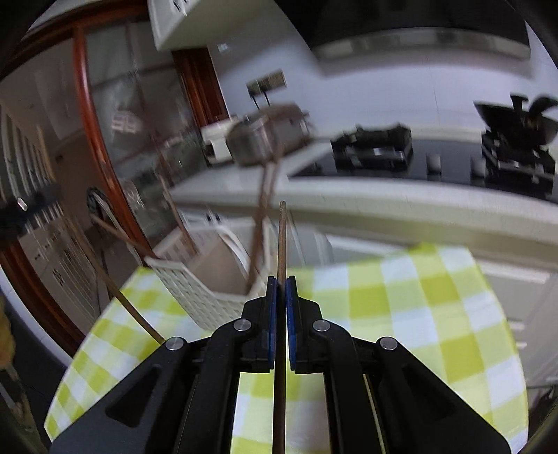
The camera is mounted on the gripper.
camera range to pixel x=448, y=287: 0.237m
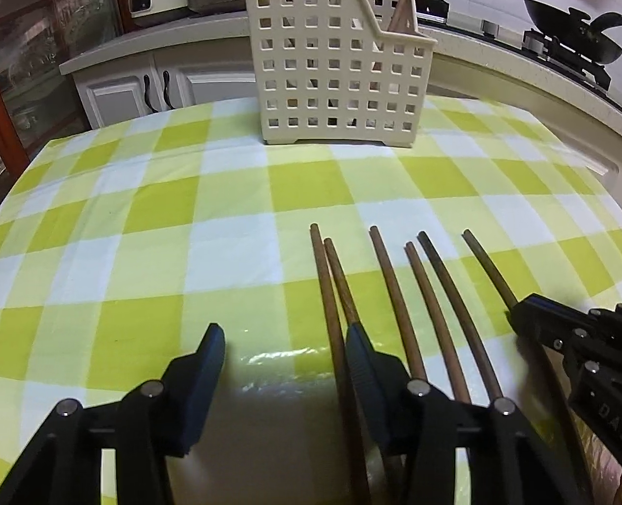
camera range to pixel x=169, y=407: 0.070m
